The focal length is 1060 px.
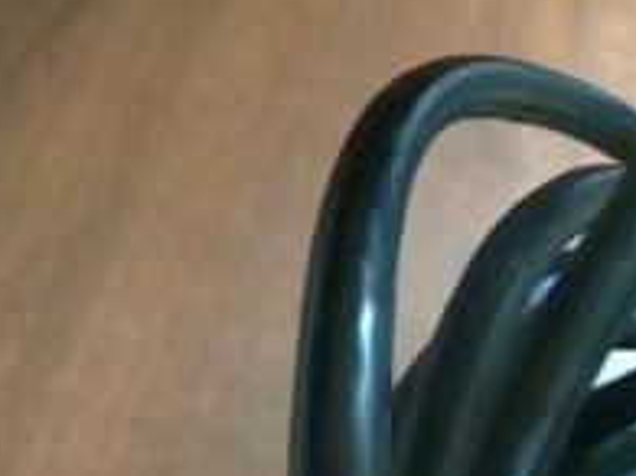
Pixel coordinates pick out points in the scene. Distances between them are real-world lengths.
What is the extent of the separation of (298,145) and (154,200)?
72 mm

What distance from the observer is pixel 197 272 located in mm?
447

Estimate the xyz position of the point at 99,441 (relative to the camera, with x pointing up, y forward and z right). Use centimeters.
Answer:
(-7.6, 40.0, -8.1)

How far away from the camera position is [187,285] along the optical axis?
0.443 meters

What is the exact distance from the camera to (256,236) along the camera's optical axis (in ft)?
1.508

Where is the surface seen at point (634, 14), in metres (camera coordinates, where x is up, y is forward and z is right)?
(0.120, 0.565, 0.171)

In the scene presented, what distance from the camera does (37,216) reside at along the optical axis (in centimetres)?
45.7

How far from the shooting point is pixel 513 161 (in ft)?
1.624

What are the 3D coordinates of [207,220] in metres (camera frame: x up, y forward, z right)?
(0.007, 0.463, -0.047)

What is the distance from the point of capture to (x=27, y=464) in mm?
393

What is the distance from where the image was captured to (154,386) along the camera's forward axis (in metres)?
0.414

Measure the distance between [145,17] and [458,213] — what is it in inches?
7.33

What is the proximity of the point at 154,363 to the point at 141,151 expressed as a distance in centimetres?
10.9

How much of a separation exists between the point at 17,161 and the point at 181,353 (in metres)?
0.121

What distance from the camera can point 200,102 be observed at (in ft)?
1.648

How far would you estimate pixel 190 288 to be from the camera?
0.442 metres
